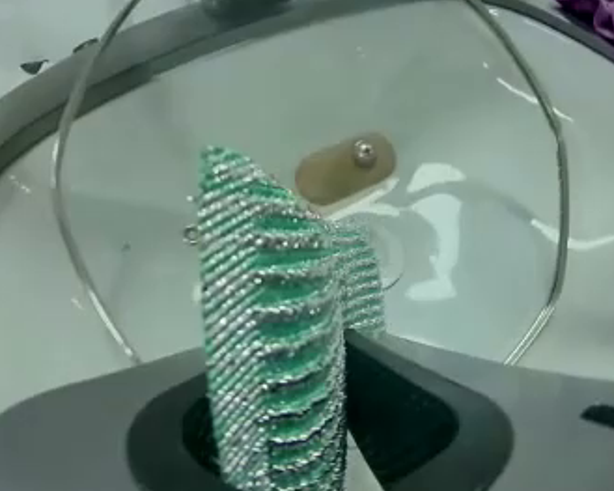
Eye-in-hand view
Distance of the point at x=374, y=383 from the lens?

Around 8.7 cm.

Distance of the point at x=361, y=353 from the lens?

Around 8.7 cm.

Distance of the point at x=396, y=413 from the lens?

Around 8.5 cm.

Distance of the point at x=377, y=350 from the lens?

Around 8.6 cm.

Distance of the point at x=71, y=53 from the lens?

Around 149.9 cm.

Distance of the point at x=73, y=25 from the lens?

Around 135.1 cm.

